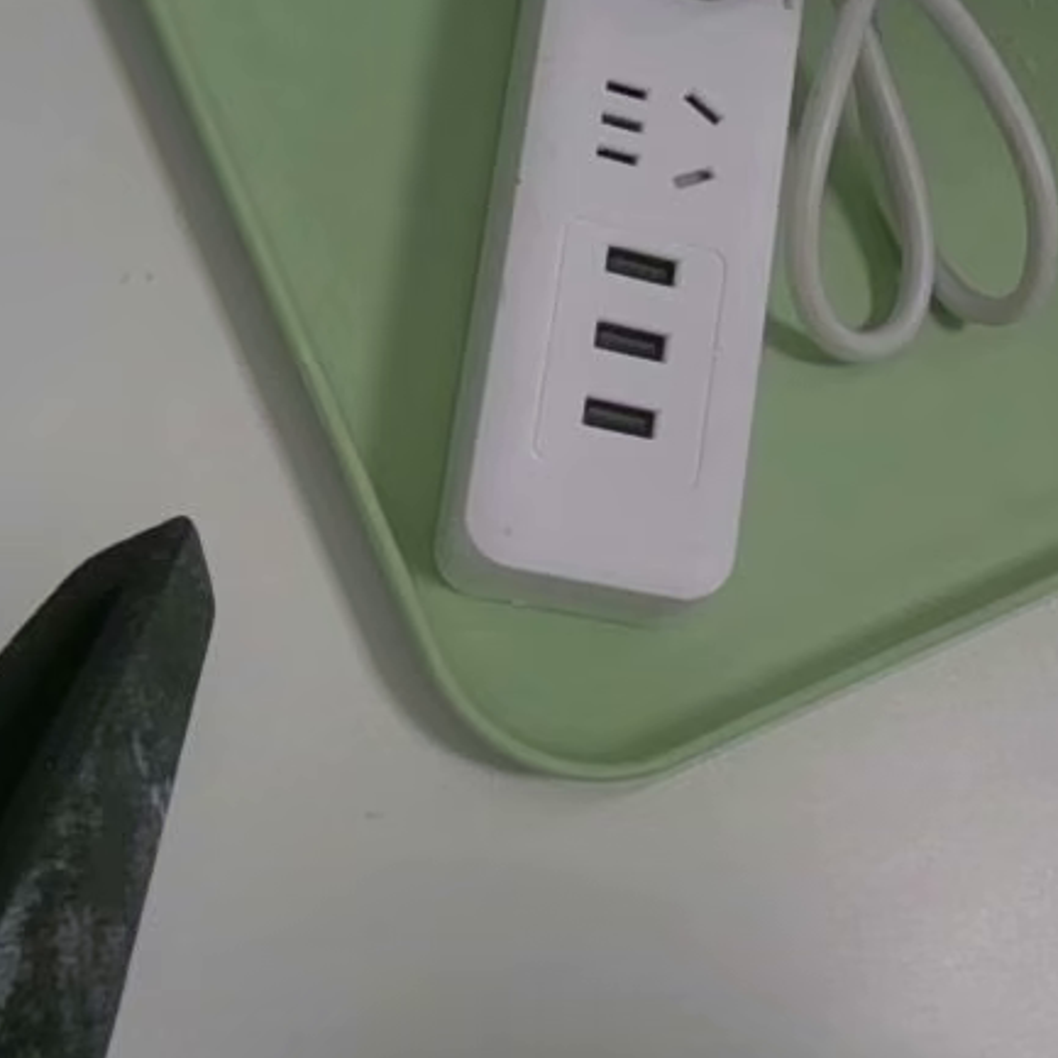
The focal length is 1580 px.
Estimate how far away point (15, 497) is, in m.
0.272
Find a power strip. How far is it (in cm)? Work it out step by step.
Position in the image: (631, 218)
Edge pixels: (503, 151), (777, 189)
Apparent size = √((777 − 503)² + (189 − 151)²) = 277 px
True size ≈ 5.0 cm
Distance from the camera = focal length × true size ÷ apparent size = 1580 × 5.0 ÷ 277 = 28.5 cm
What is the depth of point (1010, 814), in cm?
31.9
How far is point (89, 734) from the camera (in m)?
0.096
